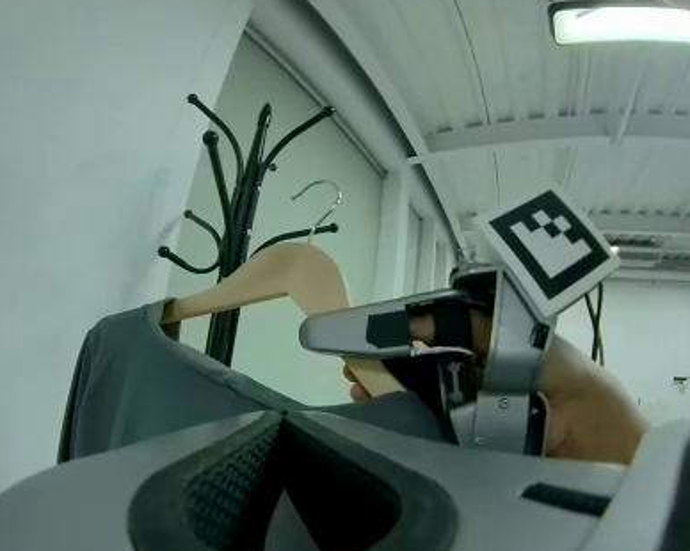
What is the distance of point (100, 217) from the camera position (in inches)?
17.02

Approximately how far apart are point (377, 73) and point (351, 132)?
43.0 cm

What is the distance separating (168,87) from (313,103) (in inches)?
41.63

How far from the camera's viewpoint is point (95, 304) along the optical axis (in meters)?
0.423

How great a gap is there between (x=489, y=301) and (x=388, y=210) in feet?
6.960

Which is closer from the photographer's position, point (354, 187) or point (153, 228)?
point (153, 228)

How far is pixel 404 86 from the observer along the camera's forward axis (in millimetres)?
1714

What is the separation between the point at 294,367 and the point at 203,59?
1331 mm

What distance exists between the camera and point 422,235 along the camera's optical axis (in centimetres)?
310.2

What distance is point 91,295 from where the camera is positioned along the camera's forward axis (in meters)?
0.417

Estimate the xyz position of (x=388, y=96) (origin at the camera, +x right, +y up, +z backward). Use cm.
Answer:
(31.7, 113.1, -158.0)

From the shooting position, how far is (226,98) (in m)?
0.920

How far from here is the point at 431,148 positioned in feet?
7.127

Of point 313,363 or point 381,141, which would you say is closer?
point 313,363

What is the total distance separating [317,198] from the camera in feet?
4.751

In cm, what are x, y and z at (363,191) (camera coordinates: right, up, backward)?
(14.7, 61.3, -194.8)

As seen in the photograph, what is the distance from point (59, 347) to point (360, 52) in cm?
178.7

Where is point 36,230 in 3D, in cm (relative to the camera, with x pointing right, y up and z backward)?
(-60.0, 10.4, -31.3)

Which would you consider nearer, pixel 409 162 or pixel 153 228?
pixel 153 228

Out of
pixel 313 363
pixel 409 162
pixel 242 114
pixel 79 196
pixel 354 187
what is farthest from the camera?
pixel 409 162

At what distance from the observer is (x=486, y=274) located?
14.1 centimetres

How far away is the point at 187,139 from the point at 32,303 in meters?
0.567

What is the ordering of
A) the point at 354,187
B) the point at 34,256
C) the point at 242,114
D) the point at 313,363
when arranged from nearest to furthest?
1. the point at 34,256
2. the point at 242,114
3. the point at 313,363
4. the point at 354,187
